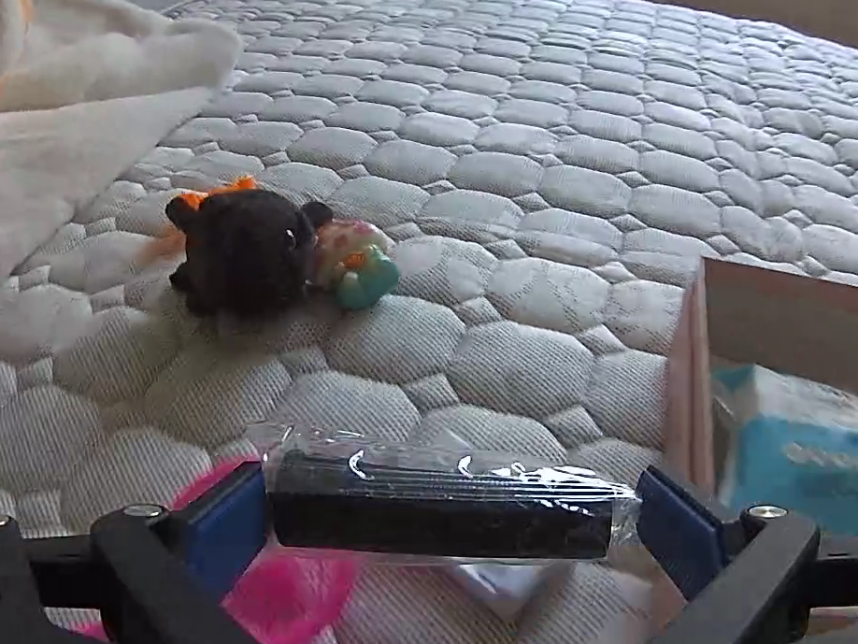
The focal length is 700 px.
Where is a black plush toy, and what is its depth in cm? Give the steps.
Pixel: (248, 246)
Edges: (247, 184), (255, 316)
Size in the image = √((255 - 247)² + (316 - 184)²) = 132 px
Real size ≈ 7.4 cm
Depth = focal length × real size / size in the image = 700 × 7.4 / 132 = 39.2 cm
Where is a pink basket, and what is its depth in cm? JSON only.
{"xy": [284, 600], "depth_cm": 24.2}
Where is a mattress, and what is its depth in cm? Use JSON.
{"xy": [549, 152], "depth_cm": 57.5}
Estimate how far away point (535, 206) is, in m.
0.501
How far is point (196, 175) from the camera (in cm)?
52.5
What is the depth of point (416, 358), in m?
0.363
